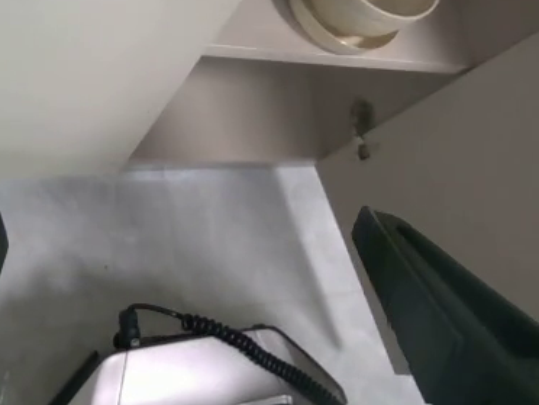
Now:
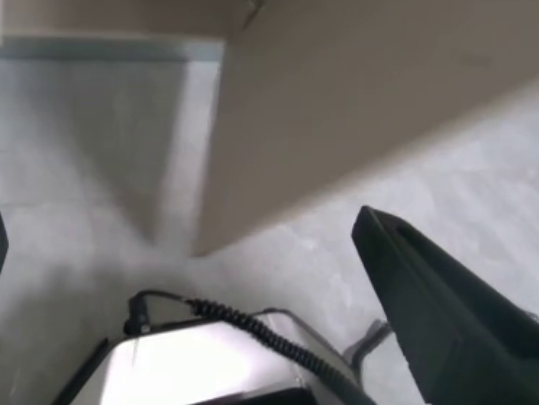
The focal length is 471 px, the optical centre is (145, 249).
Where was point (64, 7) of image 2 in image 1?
[178, 137]
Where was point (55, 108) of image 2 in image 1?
[153, 219]
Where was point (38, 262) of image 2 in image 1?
hidden
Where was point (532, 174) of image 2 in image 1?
out of view
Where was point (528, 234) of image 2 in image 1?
out of view
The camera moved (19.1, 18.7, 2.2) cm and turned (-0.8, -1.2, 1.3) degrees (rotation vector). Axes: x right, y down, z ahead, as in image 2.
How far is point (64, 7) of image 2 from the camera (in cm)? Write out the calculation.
In image 1: (178, 137)
Lens distortion: small
With the camera's turn undone = (178, 137) rotated by (0.8, 1.2, -1.3) degrees = (185, 129)
Shift in y = 129 - 7 = 122 px
Pixels from centre = 129 - 249 = -120 px
Depth = (focal length · move down - pixels from centre · move ahead) / shift = (471 · 18.7 - (-120) · 2.2) / 122 = (8807.7 - (-264)) / 122 = 9071.7 / 122 = 74.4 cm
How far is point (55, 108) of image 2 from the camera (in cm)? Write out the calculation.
In image 1: (153, 219)
Lens distortion: small
With the camera's turn undone = (153, 219) rotated by (0.8, 1.2, -1.3) degrees = (162, 212)
Shift in x = 162 - 55 = 107 px
Pixels from centre = 162 - 145 = 17 px
Depth = (focal length · move right - pixels from centre · move ahead) / shift = (471 · 19.1 - 17 · 2.2) / 107 = (8996.1 - 37.4) / 107 = 8958.7 / 107 = 83.7 cm
